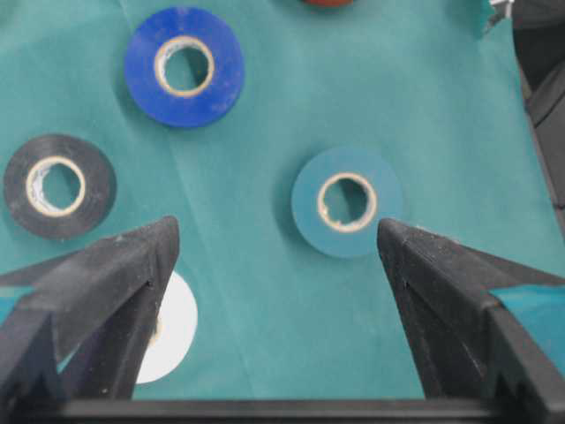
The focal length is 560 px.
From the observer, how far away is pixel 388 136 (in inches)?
14.78

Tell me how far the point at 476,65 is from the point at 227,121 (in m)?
0.170

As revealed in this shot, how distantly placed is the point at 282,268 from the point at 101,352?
0.827 ft

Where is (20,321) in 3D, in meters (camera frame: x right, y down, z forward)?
(-0.041, 0.018, 0.090)

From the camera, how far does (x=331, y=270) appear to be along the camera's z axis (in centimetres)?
37.8

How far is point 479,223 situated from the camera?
1.244 feet

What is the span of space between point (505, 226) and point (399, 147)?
90 millimetres

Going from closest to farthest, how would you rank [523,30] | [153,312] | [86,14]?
[153,312]
[86,14]
[523,30]

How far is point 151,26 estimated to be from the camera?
1.155 feet

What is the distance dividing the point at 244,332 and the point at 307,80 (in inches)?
6.82

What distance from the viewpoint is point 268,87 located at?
0.372m

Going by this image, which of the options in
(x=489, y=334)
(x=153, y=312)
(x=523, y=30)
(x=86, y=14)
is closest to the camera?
(x=489, y=334)

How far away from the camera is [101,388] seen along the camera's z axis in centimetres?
12.4

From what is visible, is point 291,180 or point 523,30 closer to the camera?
point 291,180

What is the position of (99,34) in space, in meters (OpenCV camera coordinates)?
(-0.115, -0.113, 0.368)

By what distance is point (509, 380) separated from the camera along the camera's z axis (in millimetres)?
90

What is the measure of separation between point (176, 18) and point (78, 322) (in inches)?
11.58

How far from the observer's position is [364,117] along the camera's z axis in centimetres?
37.5

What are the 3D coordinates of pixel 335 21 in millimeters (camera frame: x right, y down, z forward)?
(40, -123, 372)

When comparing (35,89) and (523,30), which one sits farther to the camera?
(523,30)

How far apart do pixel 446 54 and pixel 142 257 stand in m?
0.307

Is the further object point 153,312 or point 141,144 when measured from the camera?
point 141,144

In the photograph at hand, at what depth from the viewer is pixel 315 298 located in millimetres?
378
